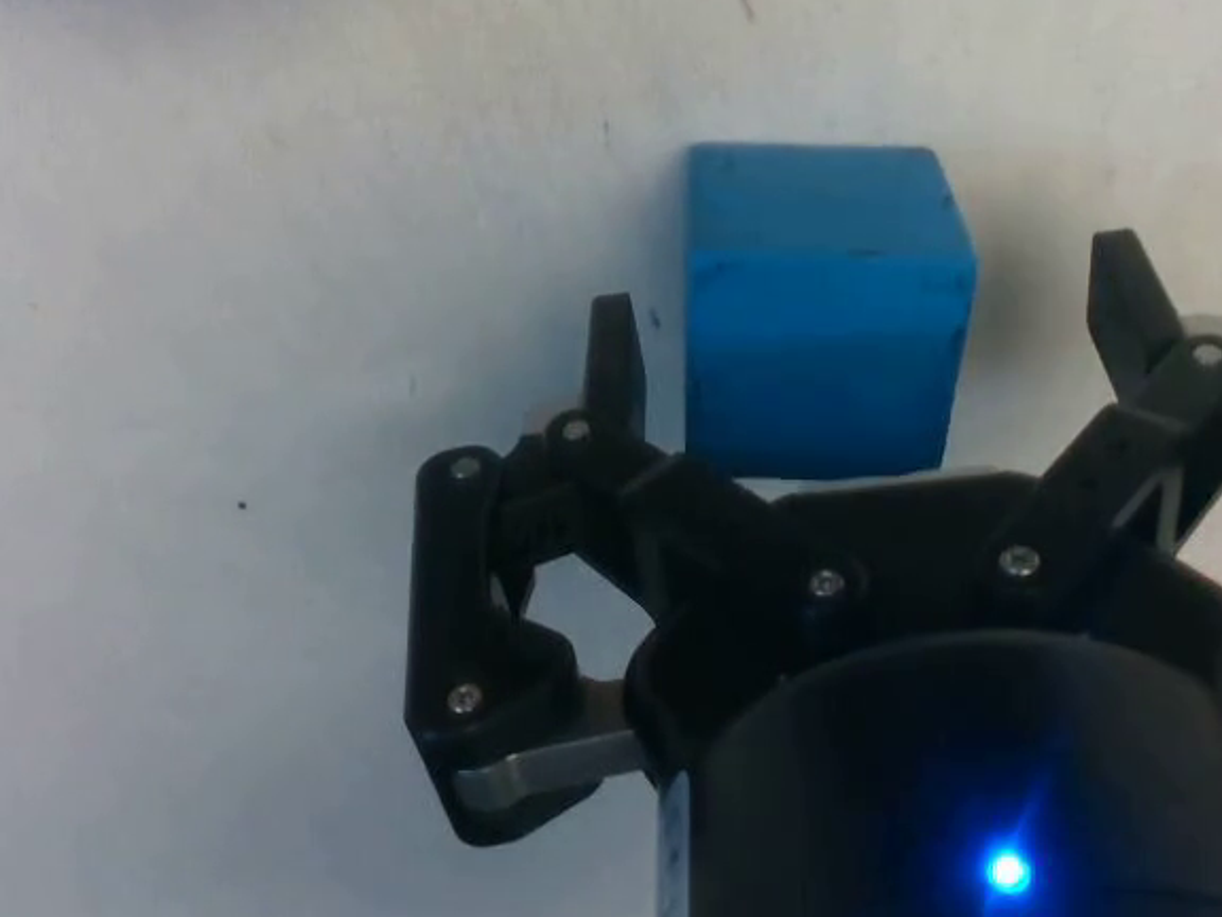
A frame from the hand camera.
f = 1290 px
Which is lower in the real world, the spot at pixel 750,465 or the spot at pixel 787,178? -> the spot at pixel 787,178
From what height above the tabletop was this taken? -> 246 mm
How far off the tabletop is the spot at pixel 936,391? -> 50 mm
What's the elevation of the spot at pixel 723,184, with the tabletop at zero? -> 19 mm
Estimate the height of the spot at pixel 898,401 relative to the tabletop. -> 50 mm
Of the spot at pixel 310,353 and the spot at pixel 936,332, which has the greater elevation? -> the spot at pixel 936,332
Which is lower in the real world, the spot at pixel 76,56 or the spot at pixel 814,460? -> the spot at pixel 76,56
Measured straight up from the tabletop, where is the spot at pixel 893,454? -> 50 mm
